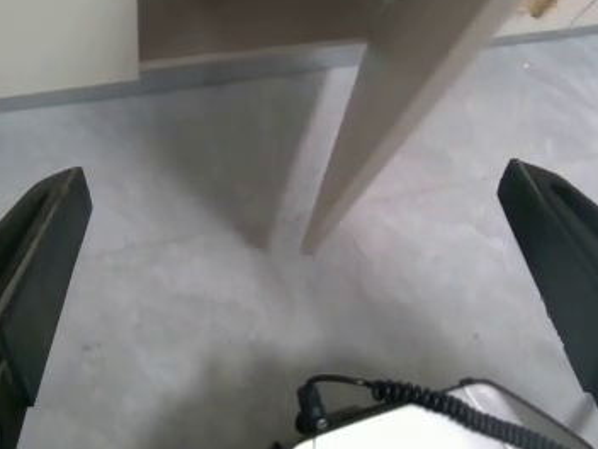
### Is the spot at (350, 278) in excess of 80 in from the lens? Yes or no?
no

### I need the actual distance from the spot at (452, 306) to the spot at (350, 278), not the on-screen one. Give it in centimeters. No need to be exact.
18 cm

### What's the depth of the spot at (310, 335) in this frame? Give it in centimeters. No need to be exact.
88 cm

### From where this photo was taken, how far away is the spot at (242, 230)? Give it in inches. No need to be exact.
36 in

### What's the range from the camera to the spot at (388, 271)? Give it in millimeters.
953 mm

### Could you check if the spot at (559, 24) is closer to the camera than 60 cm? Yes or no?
no

